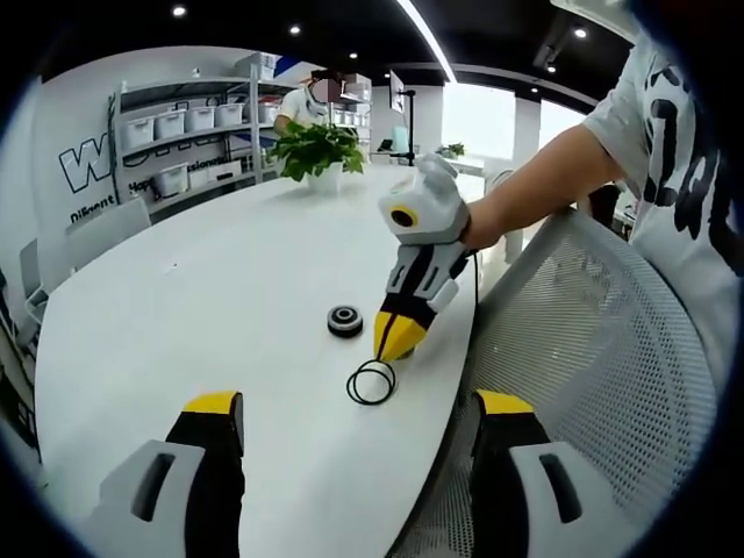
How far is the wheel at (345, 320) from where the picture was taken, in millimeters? 286 mm
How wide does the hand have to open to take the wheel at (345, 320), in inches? 1.6 in
